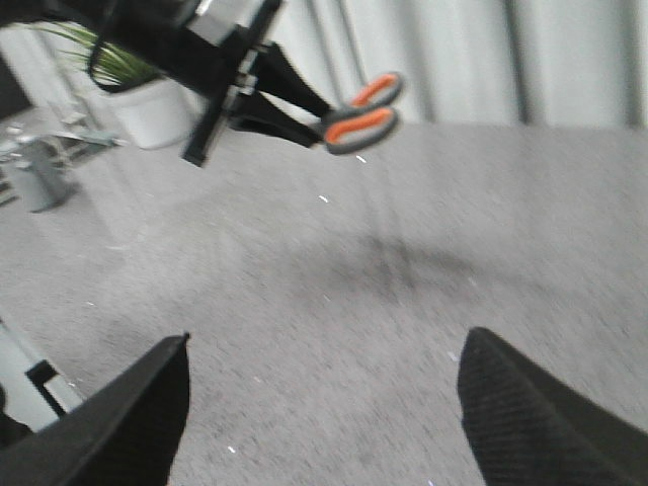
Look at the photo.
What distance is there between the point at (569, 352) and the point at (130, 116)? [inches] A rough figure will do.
Looks like 40 in.
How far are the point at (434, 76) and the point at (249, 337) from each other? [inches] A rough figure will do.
approx 21 in
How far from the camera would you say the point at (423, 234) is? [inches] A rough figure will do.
22 in.
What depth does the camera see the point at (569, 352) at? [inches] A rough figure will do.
I'd estimate 14 in.
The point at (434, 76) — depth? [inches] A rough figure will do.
That's 31 in.
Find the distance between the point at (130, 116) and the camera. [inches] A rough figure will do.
It's 43 in away.
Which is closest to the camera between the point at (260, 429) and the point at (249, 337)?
Should be the point at (260, 429).
